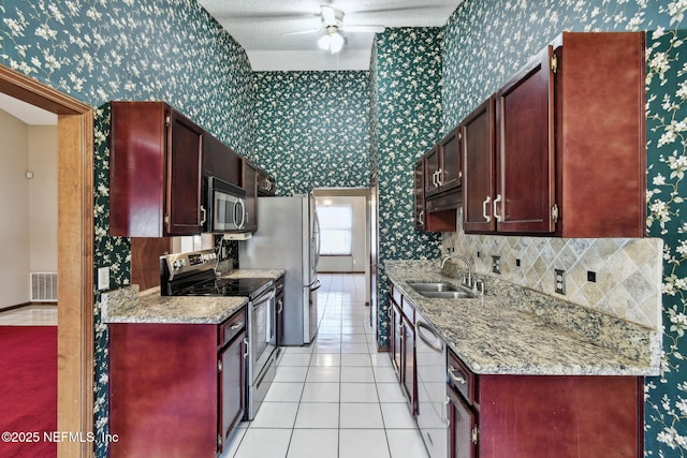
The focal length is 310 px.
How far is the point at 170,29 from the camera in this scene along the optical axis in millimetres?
2566

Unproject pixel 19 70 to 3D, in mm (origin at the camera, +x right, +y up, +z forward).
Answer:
(-1386, 681, 1336)

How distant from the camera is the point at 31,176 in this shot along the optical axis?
5.26 meters

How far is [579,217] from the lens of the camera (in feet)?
3.78

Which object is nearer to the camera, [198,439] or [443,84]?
[198,439]

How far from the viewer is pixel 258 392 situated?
2.45m

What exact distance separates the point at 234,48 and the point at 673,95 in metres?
4.20

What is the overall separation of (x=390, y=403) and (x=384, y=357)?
939mm

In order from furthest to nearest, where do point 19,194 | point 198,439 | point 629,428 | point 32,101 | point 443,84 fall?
point 19,194 > point 443,84 > point 198,439 > point 32,101 > point 629,428

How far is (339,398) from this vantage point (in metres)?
2.63

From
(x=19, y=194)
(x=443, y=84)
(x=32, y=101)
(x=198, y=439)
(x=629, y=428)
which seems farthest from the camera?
(x=19, y=194)

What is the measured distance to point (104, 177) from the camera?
1.79 meters

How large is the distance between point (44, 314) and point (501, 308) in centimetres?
624

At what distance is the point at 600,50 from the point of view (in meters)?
1.16

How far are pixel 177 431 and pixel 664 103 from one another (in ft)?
8.95

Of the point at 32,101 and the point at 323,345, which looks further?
the point at 323,345

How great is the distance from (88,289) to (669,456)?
8.60 ft

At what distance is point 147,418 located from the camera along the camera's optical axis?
5.89ft

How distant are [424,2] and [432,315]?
3.16 metres

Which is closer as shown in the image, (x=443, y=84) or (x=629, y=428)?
(x=629, y=428)

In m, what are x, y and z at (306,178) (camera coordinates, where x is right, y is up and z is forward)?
(-0.58, 0.78, 4.85)

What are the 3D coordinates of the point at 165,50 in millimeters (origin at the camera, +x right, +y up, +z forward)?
(-1424, 1429, 2500)

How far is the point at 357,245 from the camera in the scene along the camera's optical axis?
1005cm
